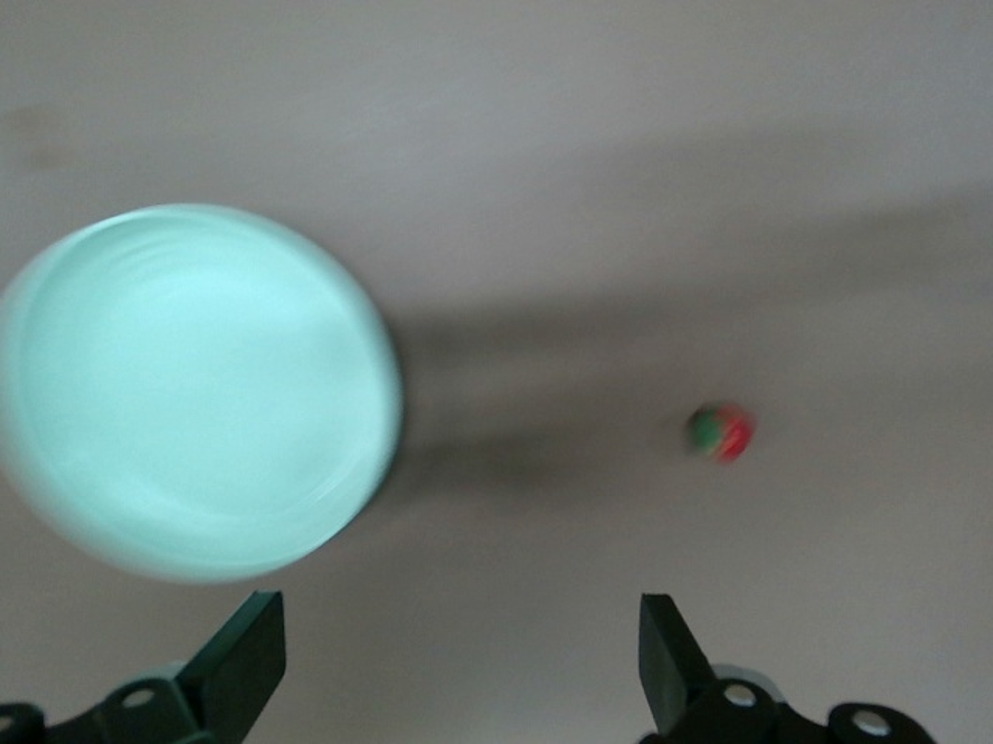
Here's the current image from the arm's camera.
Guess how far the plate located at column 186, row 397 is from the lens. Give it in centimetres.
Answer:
33.3
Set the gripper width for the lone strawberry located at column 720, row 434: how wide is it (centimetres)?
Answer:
3.9
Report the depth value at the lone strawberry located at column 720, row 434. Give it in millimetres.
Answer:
356
